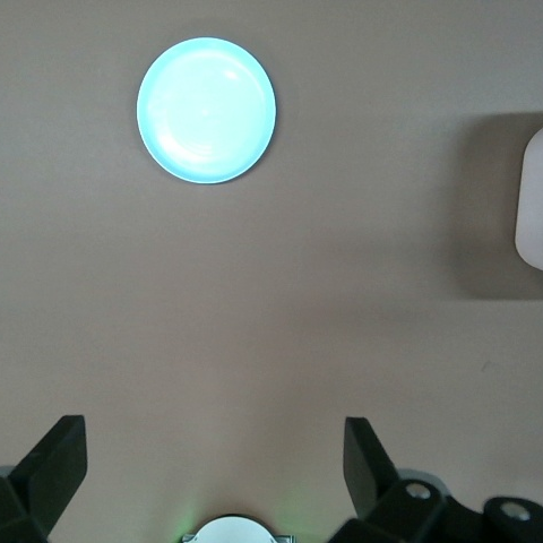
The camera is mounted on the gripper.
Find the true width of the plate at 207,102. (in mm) 184 mm
